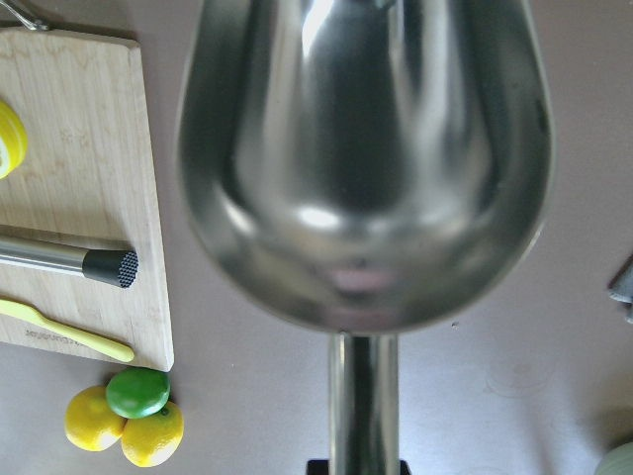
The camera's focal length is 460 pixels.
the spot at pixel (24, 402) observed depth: 58.6 centimeters
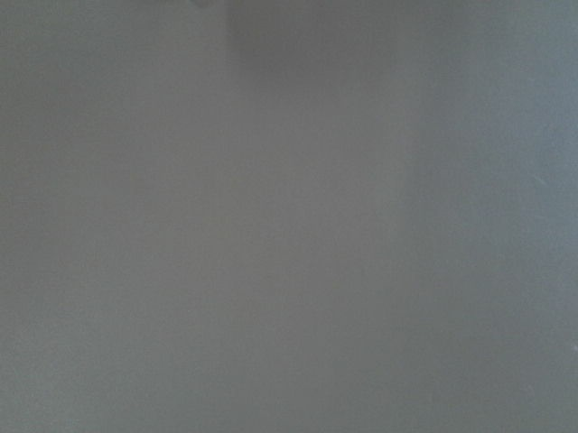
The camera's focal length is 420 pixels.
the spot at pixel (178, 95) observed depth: 30.3 centimeters
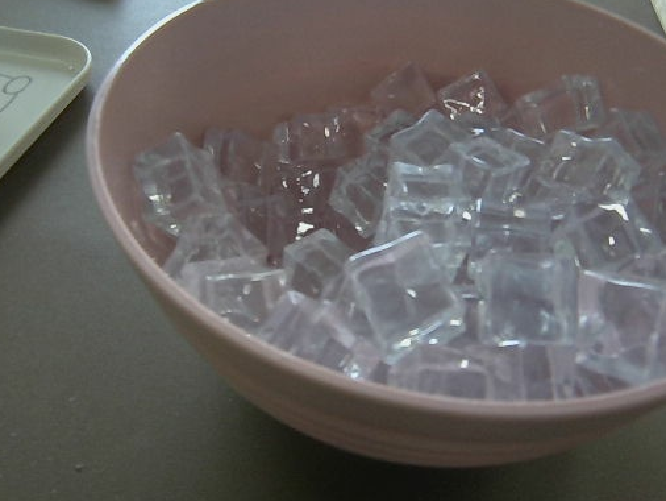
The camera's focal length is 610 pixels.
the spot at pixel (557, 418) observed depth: 12.0 centimeters
